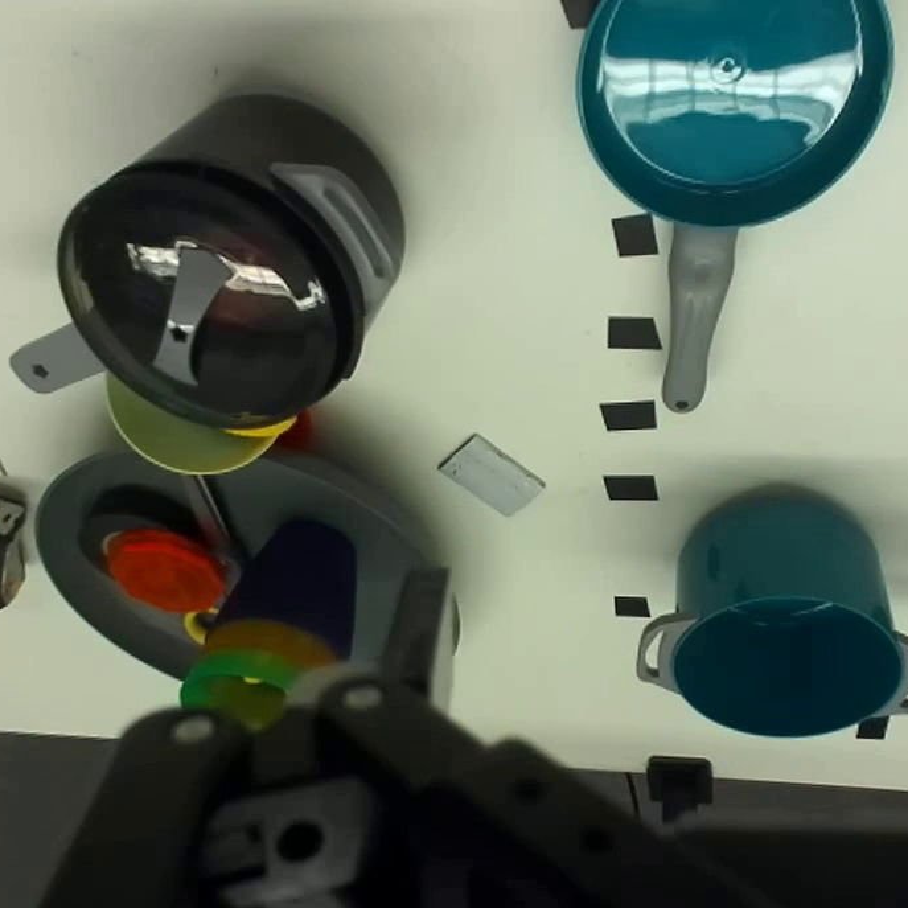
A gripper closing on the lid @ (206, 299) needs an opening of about 11.0 cm.
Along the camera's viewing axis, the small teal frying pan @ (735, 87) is 37.6 cm out.
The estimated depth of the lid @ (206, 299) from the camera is 36.5 cm.
